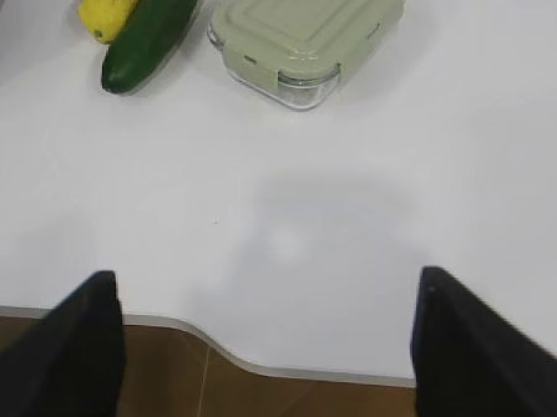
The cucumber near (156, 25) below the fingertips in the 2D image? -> No.
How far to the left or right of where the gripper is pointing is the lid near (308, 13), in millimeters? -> 36 mm to the right or so.
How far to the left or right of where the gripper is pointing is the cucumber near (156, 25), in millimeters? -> 74 mm to the left or so.
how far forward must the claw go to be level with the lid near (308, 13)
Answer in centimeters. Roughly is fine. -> Approximately 33 cm.
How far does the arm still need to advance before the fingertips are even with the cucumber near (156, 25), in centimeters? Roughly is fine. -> Looks like 37 cm.
